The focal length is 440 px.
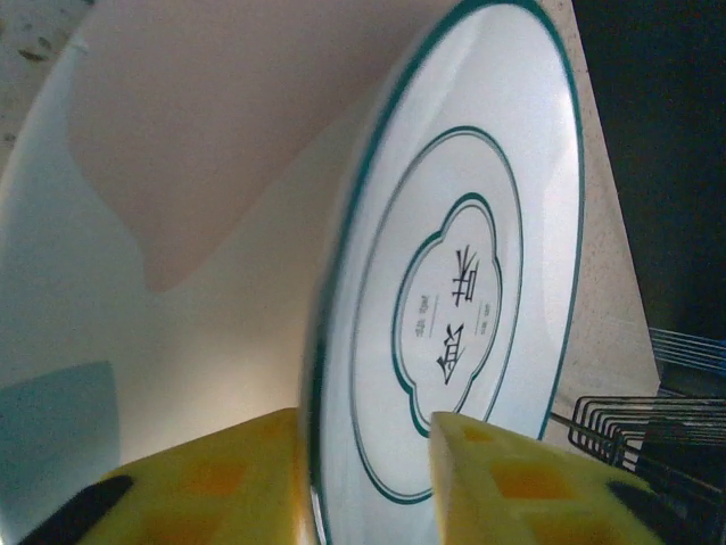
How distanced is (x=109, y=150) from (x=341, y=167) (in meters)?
0.066

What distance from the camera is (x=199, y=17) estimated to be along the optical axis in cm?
9.9

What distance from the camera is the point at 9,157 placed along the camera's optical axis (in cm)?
8.6

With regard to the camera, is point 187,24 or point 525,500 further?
point 187,24

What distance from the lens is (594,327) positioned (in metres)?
0.401

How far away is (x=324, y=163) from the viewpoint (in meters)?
0.131

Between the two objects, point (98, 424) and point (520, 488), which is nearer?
point (520, 488)

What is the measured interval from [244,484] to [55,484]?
0.051 m

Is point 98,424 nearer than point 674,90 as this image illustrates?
Yes

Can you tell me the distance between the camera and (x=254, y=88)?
0.111m

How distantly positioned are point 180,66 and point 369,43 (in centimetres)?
6.4

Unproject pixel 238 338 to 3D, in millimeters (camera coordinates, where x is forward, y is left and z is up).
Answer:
(119, 34, -18)

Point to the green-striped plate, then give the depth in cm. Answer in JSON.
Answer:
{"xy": [477, 285], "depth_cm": 20.0}

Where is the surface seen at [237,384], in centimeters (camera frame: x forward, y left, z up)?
(12.1, 3.4, -3.1)

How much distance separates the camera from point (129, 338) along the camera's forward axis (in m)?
0.096

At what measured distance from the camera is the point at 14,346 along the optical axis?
80 millimetres

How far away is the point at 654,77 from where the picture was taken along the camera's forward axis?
278mm
